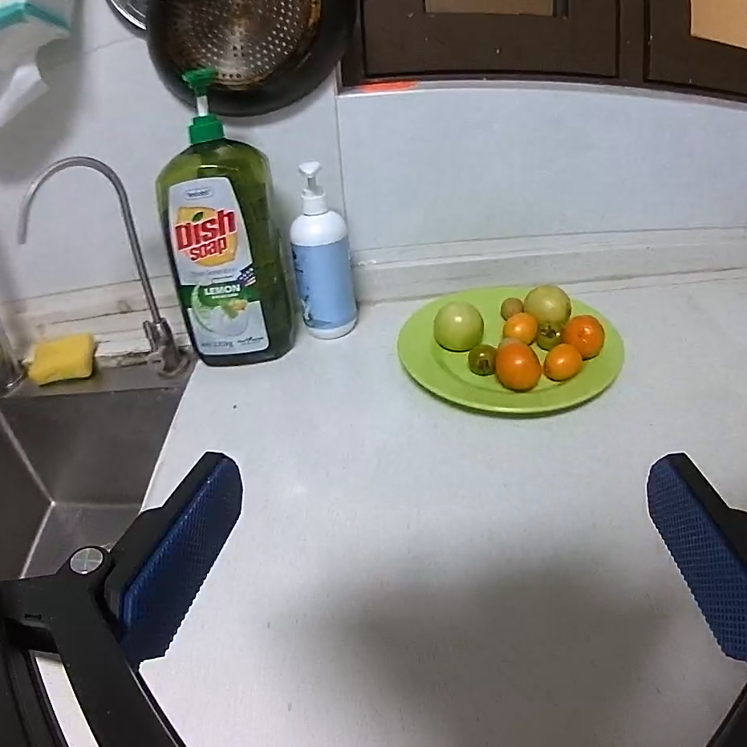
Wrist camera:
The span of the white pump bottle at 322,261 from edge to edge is 6 centimetres.
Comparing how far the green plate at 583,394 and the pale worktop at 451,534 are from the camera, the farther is the green plate.
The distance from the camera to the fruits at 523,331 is 48 centimetres.
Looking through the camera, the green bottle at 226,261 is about 42 centimetres away.
